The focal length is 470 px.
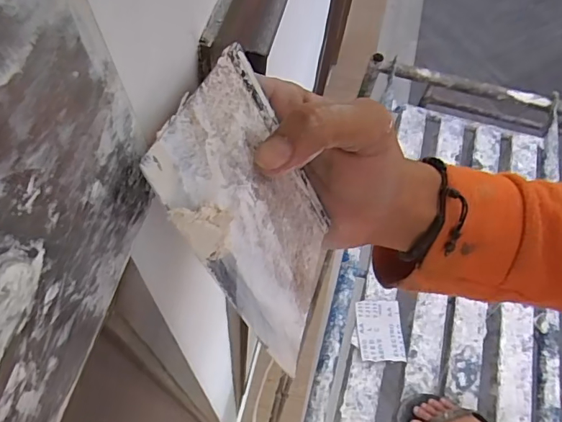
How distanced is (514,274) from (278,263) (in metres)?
0.17

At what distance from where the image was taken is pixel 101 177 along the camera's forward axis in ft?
0.44

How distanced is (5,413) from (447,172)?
0.803ft

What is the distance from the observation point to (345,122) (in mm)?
205

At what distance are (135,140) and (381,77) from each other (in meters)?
1.42

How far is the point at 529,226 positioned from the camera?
28.5 centimetres

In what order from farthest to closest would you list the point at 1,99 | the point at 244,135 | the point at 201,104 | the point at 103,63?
1. the point at 244,135
2. the point at 201,104
3. the point at 103,63
4. the point at 1,99

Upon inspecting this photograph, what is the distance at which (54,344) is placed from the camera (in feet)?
0.42

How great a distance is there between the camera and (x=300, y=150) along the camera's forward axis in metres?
0.20

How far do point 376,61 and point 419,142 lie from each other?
12.32 inches

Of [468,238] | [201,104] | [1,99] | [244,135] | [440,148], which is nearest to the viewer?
[1,99]

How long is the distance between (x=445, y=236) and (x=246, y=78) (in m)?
0.15

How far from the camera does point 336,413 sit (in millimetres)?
997

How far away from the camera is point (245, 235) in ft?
0.60

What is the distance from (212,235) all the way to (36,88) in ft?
0.23

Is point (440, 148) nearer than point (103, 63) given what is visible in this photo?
No

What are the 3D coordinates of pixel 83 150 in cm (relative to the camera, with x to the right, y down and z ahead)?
(-5.3, -1.6, 12.2)

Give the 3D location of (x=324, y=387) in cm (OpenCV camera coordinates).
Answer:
(9.1, 37.4, 101.2)

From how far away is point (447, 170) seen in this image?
28.1 cm

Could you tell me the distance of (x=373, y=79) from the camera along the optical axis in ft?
4.97

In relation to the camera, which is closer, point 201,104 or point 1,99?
point 1,99

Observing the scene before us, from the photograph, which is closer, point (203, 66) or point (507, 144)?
point (203, 66)

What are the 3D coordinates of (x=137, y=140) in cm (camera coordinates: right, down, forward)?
(-4.8, -2.3, 15.1)
